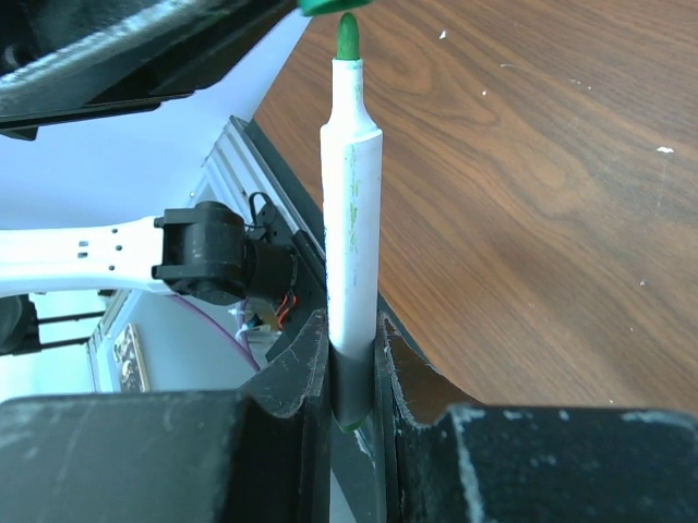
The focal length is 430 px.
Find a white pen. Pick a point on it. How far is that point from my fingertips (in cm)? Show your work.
Where the fingertips would meet: at (353, 319), depth ~ 14.9 cm
White pen: at (352, 218), depth ~ 8.9 cm
Forward = object depth - fingertip depth = 8.9 - 14.9 = -6.0 cm
Right of the fingertips ~ 0.0 cm
Down from the fingertips ~ -2.8 cm
Total distance = sqrt(forward**2 + right**2 + down**2) = sqrt((-6.0)**2 + 0.0**2 + (-2.8)**2) = 6.6 cm
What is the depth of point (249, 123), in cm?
62.7
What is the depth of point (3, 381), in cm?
220.7
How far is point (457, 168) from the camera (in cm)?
37.6
